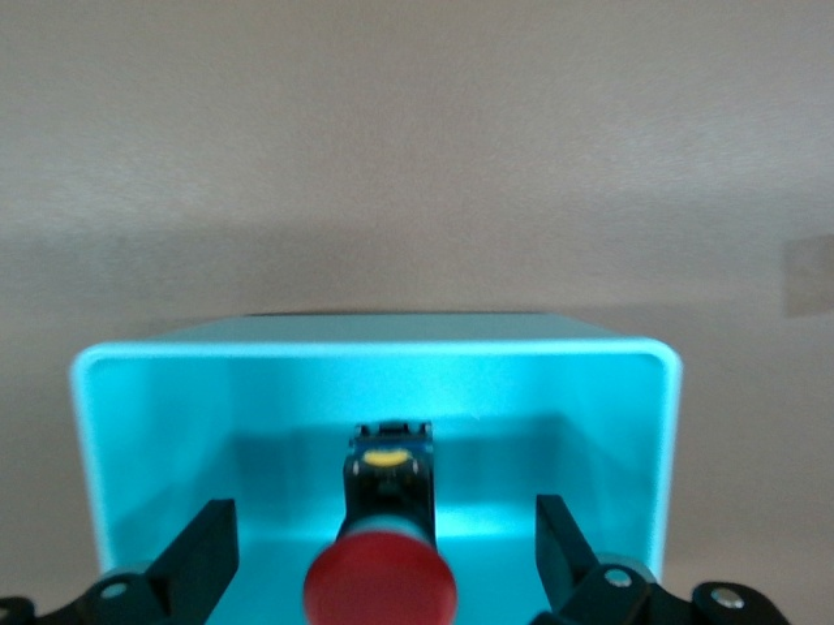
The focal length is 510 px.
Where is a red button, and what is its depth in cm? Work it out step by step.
Position in the image: (372, 578)
Endpoints: (306, 578), (452, 578)
Span in pixels = 452 - 306 = 146 px
Physical span: about 3.5 cm
Distance from the camera = focal length * physical span / span in pixels = 510 * 3.5 / 146 = 12.2 cm
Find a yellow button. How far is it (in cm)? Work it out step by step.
Position in the image: (383, 458)
Endpoints: (362, 458), (409, 458)
Span in pixels = 409 - 362 = 47 px
Physical span: about 1.4 cm
Distance from the camera = focal length * physical span / span in pixels = 510 * 1.4 / 47 = 15.2 cm
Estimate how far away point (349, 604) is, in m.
0.12
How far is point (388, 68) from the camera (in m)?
0.17
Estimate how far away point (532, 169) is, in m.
0.18
